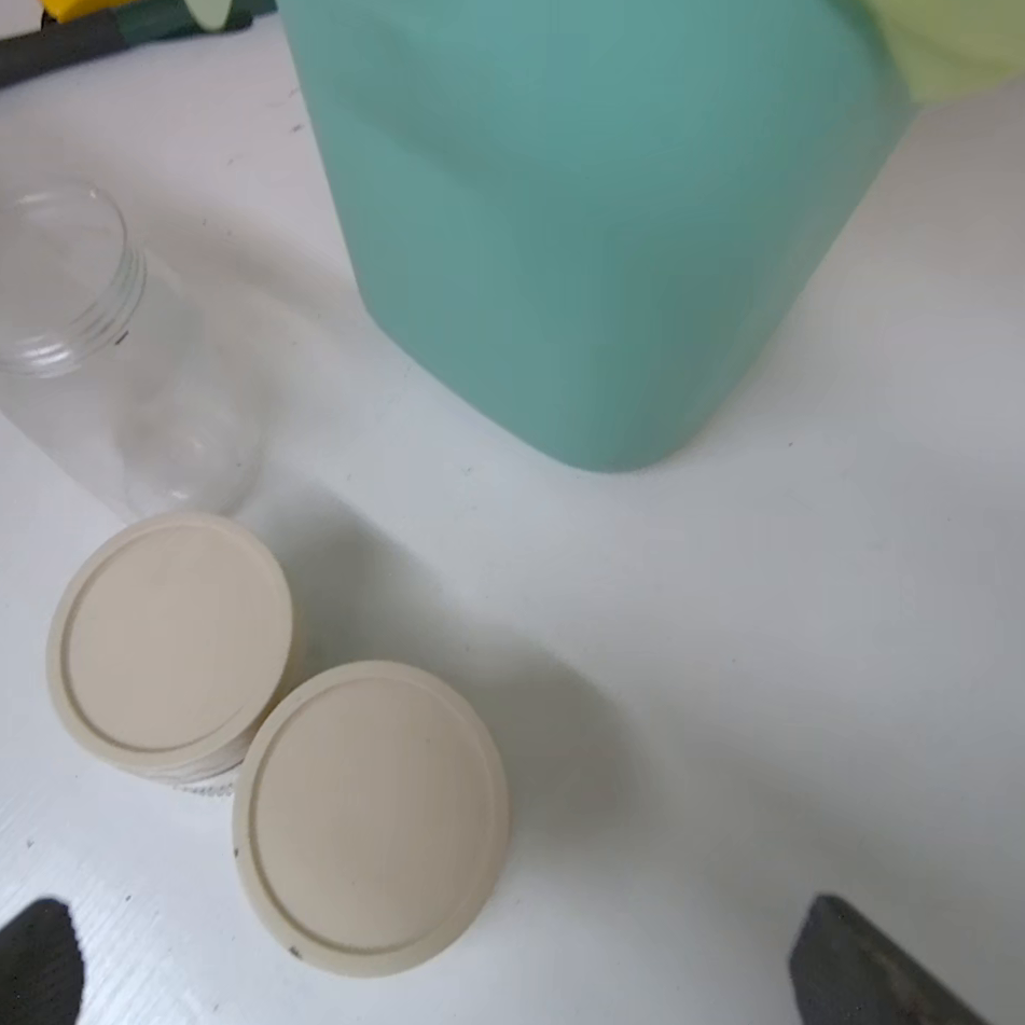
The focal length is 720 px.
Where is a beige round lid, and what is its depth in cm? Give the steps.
Location: (369, 787)
Edge pixels: (236, 819), (509, 819)
Apparent size = 509 - 236 = 273 px
Physical size ~ 8.0 cm
Distance = focal length * physical size / apparent size = 720 * 8.0 / 273 = 21.1 cm
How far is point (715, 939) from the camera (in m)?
0.256
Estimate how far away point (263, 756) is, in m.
0.219
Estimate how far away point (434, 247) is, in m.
0.243
